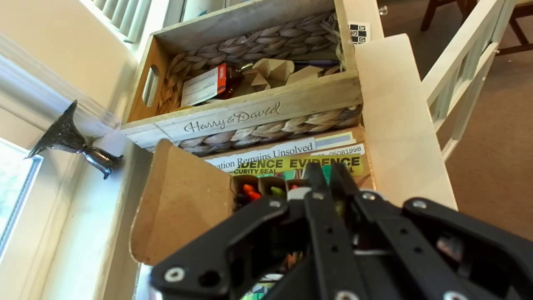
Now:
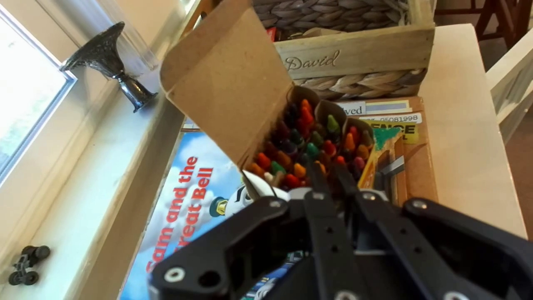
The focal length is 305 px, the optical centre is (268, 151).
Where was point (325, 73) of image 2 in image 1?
[273, 119]
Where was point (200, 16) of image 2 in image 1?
[150, 70]
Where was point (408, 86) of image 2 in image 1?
[350, 119]
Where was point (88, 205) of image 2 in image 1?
[79, 278]
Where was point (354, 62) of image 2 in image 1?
[296, 108]
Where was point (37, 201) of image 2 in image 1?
[30, 283]
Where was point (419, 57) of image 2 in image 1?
[351, 97]
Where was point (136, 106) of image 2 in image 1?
[106, 174]
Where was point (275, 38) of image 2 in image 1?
[226, 75]
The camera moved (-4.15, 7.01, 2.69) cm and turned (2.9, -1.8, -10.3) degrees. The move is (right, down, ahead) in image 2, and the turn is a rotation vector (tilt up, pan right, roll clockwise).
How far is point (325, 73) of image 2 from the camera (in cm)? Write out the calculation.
Same point in image 1: (273, 119)
Lens distortion: small
Without the rotation = (273, 119) rotated by (-2.9, 1.8, 10.3) degrees = (287, 137)
Disparity in y = 137 − 73 = 64 px
Pixels from centre = 137 − 151 = -14 px
Depth = (focal length × move down − pixels from centre × move ahead) ÷ disparity = (305 × 7.01 − (-14) × 2.69) ÷ 64 = (2138.05 − (-37.66)) ÷ 64 = 2175.71 ÷ 64 = 34.0 cm
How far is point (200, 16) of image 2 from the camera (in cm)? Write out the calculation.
Same point in image 1: (150, 70)
Lens distortion: small
Without the rotation = (150, 70) rotated by (-2.9, 1.8, 10.3) degrees = (177, 69)
Disparity in y = 69 − 16 = 53 px
Pixels from centre = 69 − 151 = -82 px
Depth = (focal length × move down − pixels from centre × move ahead) ÷ disparity = (305 × 7.01 − (-82) × 2.69) ÷ 53 = (2138.05 − (-220.58)) ÷ 53 = 2358.63 ÷ 53 = 44.5 cm
